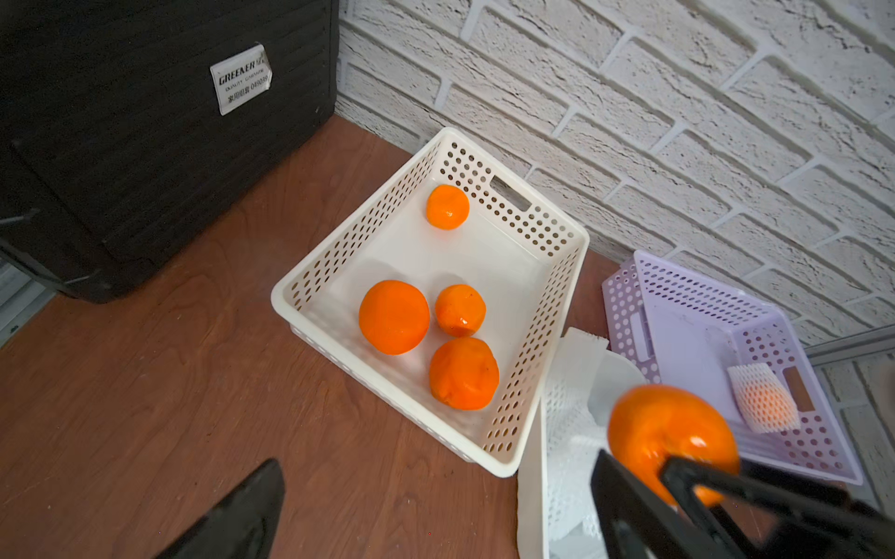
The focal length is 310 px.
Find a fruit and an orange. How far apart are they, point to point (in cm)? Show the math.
Fruit: at (464, 375), depth ≈ 30.7 cm
Orange: at (393, 317), depth ≈ 32.1 cm
Difference across the image ≈ 8.9 cm
Depth difference = 32.1 - 30.7 = 1.4 cm
Straight-line distance = √(difference across the image² + depth difference²) = √(8.9² + 1.4²) = 9.0 cm
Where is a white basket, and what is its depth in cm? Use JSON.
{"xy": [514, 253], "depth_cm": 49.4}
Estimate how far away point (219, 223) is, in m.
0.358
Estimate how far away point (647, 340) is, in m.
0.413
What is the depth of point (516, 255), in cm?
49.3
